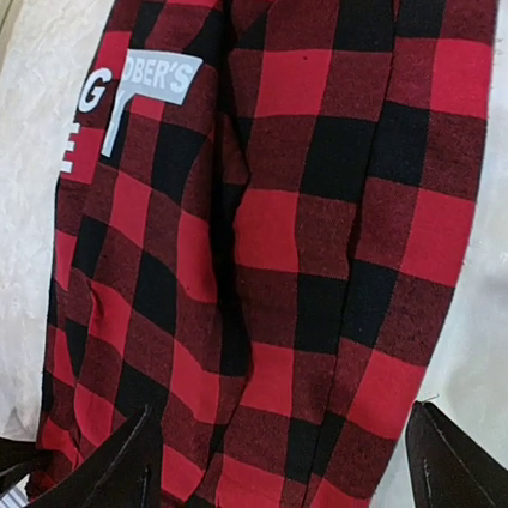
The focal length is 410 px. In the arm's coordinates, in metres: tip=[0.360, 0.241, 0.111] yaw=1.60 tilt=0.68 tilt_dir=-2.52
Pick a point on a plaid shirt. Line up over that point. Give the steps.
Plaid shirt: pixel (260, 245)
Going straight down, the gripper lands at: (369, 353)
Error right in the image ≈ -0.050 m
Error up in the image ≈ 0.052 m
Image right, in the arm's axes = (cos(yaw), sin(yaw)) = (cos(1.60), sin(1.60)) = (-0.029, 1.000)
Image up, in the arm's axes = (-sin(yaw), cos(yaw)) = (-1.000, -0.029)
Move = error right × image right + error up × image up = -0.050 × (-0.029, 1.000) + 0.052 × (-1.000, -0.029) = (-0.051, -0.052) m
New position = tip + move = (0.360, 0.241) + (-0.051, -0.052) = (0.309, 0.189) m
Length of the move = √((-0.051)² + (-0.052)²) = 0.073 m
Already lined up (within 0.02 m)? 0.073 ≥ 0.02, so no
